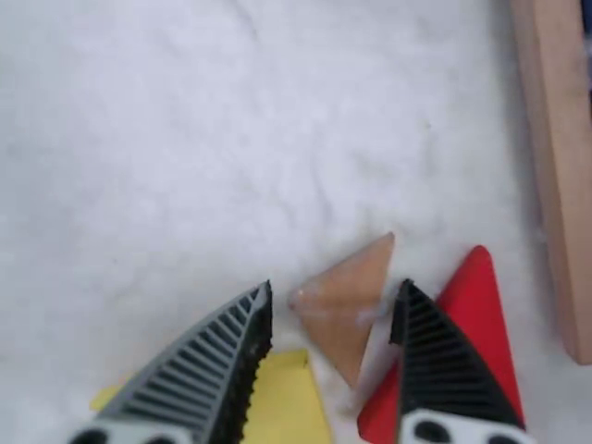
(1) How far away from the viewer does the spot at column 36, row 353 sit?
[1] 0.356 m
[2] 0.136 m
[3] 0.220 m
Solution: 2
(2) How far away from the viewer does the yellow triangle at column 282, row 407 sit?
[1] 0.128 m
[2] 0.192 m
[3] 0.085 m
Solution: 1
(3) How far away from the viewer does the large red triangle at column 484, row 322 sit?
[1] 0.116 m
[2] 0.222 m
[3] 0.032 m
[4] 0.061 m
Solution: 1
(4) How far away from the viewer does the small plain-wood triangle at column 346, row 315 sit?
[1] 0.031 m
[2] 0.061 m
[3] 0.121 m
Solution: 3
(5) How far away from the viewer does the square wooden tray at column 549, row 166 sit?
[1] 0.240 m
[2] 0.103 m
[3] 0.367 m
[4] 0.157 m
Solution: 2
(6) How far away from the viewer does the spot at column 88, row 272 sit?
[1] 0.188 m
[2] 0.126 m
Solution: 2
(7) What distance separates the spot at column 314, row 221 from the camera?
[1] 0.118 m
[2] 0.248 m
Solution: 1
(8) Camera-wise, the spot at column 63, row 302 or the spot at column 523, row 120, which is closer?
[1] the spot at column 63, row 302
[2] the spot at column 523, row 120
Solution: 2
